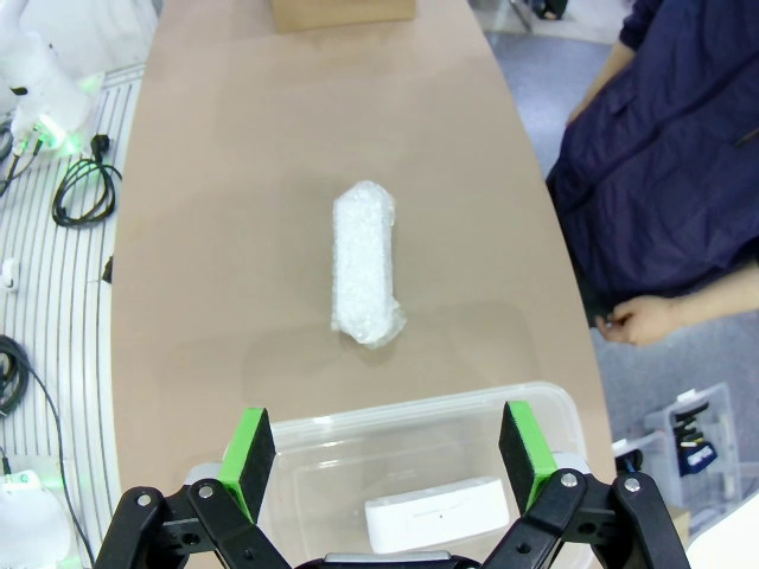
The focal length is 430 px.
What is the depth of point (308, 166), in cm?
55.2
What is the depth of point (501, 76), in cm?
62.2
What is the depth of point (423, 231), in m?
0.530
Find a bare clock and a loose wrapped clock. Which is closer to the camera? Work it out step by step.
Bare clock: pixel (432, 517), depth ≈ 36.1 cm
Loose wrapped clock: pixel (364, 273), depth ≈ 42.5 cm
Comparison: 36.1 < 42.5
Closer: bare clock
